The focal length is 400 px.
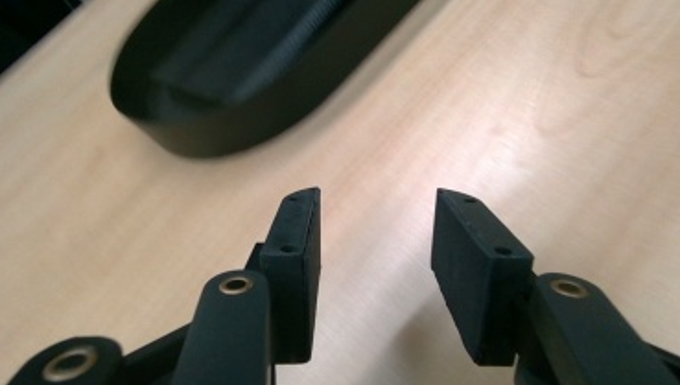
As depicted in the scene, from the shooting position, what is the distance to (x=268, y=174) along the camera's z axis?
0.189m

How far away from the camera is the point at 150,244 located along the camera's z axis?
0.195 meters

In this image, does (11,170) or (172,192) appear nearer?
(172,192)

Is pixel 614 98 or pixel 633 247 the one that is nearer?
pixel 633 247

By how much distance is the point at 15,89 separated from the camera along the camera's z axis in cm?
36.1

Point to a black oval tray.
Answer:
(177, 116)

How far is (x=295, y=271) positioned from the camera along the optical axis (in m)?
0.074

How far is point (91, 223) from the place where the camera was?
221 mm

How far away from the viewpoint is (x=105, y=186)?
23.2cm

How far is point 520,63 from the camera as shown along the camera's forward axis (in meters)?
0.165

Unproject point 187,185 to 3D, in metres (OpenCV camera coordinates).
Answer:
(-0.079, -0.004, 0.206)

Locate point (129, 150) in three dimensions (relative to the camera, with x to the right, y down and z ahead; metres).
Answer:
(-0.128, -0.026, 0.243)

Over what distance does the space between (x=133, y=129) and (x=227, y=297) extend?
0.224 m

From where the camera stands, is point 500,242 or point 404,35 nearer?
point 500,242

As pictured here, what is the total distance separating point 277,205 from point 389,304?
69 millimetres

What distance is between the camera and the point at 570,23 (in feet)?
0.542

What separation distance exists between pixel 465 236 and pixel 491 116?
0.297ft

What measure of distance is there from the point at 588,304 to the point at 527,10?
0.517ft
